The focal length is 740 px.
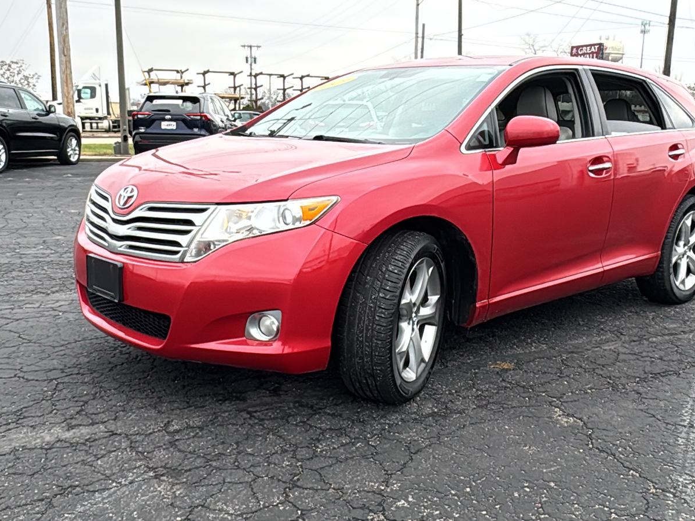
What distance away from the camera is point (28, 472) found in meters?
2.66

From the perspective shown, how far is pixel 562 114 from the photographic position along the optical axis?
13.9 feet

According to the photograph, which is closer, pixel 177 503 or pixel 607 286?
pixel 177 503

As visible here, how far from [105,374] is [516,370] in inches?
78.8

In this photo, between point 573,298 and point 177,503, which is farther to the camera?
point 573,298

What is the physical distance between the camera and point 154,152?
390 centimetres

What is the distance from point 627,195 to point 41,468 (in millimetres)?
3382

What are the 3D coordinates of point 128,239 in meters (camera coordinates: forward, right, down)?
(3.10, -0.90, -0.08)

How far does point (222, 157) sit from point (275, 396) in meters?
1.12

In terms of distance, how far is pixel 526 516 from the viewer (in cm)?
241

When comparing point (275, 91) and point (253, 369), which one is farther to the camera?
point (275, 91)

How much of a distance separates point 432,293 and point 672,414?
1181mm

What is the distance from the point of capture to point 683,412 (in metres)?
3.25

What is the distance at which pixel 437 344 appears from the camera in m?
3.43

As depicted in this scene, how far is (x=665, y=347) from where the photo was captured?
163 inches

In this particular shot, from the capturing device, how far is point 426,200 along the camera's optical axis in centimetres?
318

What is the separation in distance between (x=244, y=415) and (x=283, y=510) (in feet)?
2.47

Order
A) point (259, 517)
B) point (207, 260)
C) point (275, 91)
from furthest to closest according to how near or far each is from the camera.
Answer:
point (275, 91)
point (207, 260)
point (259, 517)

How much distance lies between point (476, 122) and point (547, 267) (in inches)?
34.9

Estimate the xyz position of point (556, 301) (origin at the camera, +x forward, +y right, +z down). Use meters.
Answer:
(5.05, 1.43, 0.28)

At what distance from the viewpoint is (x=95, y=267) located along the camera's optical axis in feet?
10.6

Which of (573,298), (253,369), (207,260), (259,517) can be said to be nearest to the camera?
(259,517)

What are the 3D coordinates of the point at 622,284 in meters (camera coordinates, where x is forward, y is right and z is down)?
(5.66, 2.12, 0.19)
